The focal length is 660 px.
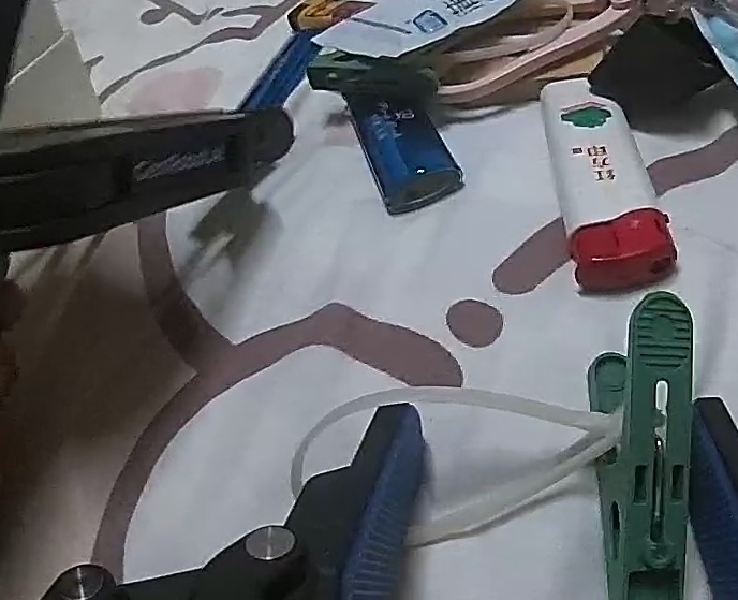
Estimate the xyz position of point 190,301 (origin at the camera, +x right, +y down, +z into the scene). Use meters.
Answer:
(-0.050, 0.001, 0.180)

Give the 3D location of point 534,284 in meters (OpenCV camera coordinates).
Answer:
(0.037, -0.003, 0.143)

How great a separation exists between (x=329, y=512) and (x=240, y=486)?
0.147 ft

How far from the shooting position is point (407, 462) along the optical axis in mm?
113

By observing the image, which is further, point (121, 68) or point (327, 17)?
point (121, 68)

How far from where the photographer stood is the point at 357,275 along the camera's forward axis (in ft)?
0.54

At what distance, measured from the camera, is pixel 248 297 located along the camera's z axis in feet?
0.56

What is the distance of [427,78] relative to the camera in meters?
0.20

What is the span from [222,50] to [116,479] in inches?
9.05

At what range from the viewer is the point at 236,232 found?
0.20m

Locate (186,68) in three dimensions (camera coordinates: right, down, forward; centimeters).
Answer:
(-9.7, -11.1, 31.1)

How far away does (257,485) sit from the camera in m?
0.13

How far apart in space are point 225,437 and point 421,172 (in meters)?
0.09

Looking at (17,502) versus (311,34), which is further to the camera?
(311,34)

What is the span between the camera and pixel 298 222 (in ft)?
0.61

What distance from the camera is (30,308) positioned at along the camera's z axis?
0.21 m

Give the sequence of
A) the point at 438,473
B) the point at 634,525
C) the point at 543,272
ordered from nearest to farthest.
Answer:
the point at 634,525, the point at 438,473, the point at 543,272

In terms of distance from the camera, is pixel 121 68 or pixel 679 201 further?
pixel 121 68

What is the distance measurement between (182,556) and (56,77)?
26.9 centimetres

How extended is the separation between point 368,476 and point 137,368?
0.299ft

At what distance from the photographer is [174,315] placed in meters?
0.18

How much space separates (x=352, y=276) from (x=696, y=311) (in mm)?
82

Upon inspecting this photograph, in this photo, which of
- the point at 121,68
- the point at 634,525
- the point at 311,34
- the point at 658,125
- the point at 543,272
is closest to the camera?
the point at 634,525
